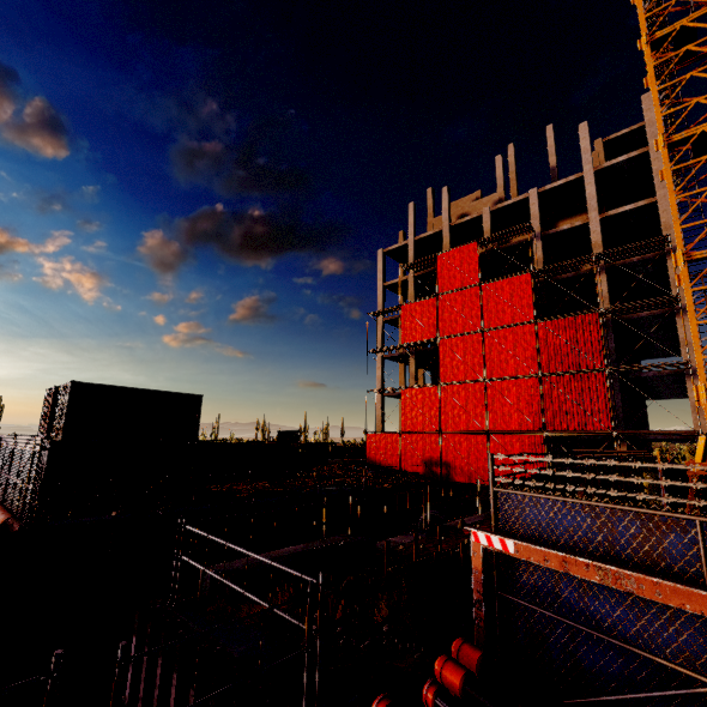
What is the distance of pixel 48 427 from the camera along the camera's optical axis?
61.0ft

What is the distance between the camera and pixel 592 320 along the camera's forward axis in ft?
90.9

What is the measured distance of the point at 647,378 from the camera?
84.4 feet

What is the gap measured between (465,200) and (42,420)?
148ft

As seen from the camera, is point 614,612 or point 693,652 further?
point 614,612

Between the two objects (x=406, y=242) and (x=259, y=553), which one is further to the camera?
(x=406, y=242)

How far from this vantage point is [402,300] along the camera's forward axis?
44428mm

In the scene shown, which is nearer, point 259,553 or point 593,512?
point 593,512

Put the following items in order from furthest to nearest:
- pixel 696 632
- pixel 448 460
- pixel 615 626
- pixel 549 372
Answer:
pixel 448 460 → pixel 549 372 → pixel 615 626 → pixel 696 632

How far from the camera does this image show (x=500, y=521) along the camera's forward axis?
454 cm

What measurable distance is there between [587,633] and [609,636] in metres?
0.27

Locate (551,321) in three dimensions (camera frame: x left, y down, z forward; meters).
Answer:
(-14.62, -2.32, 28.25)

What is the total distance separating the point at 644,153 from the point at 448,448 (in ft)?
84.5

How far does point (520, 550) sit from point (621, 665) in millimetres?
1098

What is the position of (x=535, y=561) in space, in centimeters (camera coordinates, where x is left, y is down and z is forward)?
(-179, 204, 372)

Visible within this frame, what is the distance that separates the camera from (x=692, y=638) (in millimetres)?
2920

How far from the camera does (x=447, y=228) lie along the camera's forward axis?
37208mm

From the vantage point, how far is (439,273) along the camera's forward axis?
34546 millimetres

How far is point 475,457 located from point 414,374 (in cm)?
1012

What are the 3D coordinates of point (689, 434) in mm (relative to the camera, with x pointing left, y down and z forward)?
(-20300, 4877, 23082)

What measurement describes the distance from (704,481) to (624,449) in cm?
1436

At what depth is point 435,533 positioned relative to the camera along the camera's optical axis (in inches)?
488

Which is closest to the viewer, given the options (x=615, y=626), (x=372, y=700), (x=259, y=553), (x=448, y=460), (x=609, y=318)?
(x=615, y=626)
